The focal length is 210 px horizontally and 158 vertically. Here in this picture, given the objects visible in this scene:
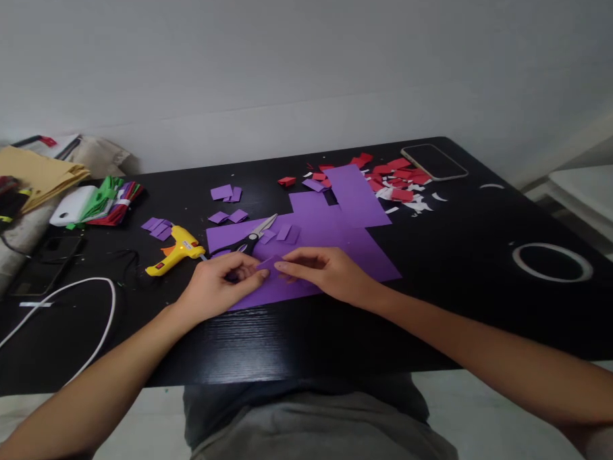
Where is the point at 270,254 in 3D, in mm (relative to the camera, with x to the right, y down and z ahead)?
(-65, 58, 379)

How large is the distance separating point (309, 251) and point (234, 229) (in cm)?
18.5

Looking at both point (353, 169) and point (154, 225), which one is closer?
point (154, 225)

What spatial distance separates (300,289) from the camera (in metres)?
0.329

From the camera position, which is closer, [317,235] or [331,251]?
[331,251]

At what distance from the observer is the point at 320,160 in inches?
22.22

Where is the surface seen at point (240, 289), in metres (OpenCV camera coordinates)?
(-0.080, 0.097, 0.250)

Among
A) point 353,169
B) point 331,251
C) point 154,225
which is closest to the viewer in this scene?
point 331,251

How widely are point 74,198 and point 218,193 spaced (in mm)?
360

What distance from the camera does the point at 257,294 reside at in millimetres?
316

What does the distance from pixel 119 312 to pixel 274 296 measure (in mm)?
271

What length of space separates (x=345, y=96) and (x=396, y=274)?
86.6 centimetres

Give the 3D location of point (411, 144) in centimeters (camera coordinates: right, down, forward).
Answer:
(24.5, -27.4, 59.9)

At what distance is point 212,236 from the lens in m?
0.393

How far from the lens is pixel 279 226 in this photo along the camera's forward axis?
0.418 meters

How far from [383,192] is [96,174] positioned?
77.1 cm

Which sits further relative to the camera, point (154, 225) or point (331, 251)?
point (154, 225)

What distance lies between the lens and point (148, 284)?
32.8 centimetres

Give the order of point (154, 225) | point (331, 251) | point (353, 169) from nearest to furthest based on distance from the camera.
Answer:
point (331, 251) < point (154, 225) < point (353, 169)

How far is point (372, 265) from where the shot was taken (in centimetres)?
38.5

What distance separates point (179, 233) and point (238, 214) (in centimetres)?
12.9

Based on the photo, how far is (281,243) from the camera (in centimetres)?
39.7

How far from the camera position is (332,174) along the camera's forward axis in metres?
0.516
